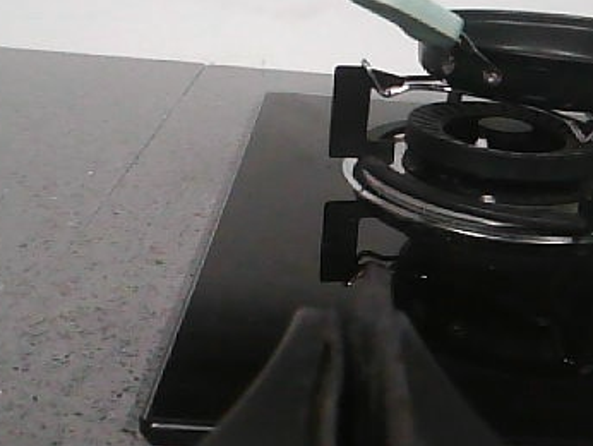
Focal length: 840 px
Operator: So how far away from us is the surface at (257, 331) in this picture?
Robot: Depth: 31.2 centimeters.
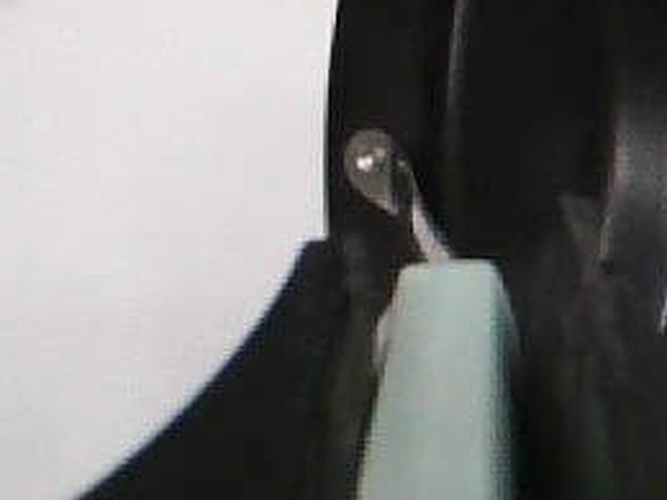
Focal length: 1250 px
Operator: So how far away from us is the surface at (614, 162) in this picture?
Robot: Depth: 31.4 centimeters.
